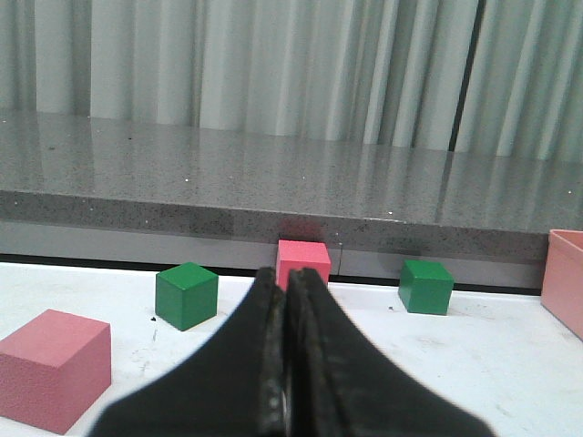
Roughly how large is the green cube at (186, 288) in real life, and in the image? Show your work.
Actual size ≈ 7.3 cm
Opposite edges: (185, 330), (187, 262)
Size in pixels = √((187 - 185)² + (330 - 262)²) = 68 px
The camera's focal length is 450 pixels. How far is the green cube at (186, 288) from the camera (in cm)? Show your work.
Distance from the camera = focal length × actual size / size in pixels = 450 × 7.3 / 68 = 48.3 cm
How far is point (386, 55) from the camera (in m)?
1.134
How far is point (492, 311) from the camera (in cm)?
56.9
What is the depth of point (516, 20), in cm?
112.6
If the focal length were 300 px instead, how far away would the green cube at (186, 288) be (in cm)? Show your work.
Distance from the camera = focal length × actual size / size in pixels = 300 × 7.3 / 68 = 32.2 cm
